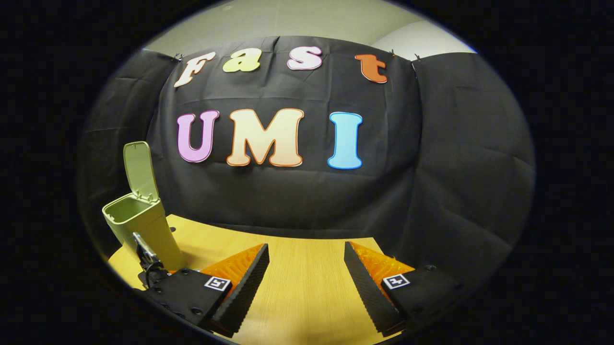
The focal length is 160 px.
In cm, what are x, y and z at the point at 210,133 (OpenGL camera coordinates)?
(-43.5, 28.6, -61.0)

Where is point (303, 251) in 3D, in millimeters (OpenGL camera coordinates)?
(1, -294, -597)

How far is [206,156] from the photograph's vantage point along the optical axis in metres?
0.647

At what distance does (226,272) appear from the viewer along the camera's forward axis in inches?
3.25

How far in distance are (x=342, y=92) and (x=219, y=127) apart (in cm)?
57.8

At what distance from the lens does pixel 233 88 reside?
21.34 inches

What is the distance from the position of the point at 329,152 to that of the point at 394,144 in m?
0.312

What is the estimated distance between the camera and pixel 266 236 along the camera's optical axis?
2.268 ft

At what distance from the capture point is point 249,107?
582 millimetres

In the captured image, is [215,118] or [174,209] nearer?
[215,118]

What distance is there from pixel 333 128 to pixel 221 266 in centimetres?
66.1

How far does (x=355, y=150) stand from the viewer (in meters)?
0.649

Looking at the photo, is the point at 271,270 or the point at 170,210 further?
the point at 170,210

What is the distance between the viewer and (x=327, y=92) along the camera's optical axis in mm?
565

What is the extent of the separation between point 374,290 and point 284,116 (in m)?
0.683

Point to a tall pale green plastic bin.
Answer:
(144, 225)

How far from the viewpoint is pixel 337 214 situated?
757 millimetres
